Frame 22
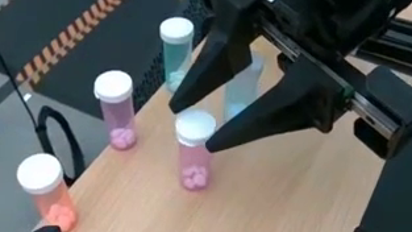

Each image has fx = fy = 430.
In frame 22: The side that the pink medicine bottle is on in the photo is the left.
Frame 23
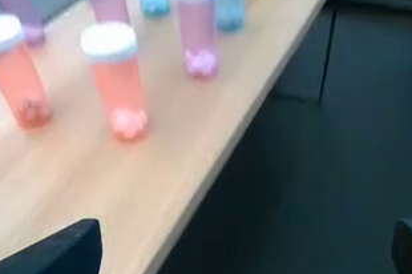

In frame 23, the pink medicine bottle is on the left.
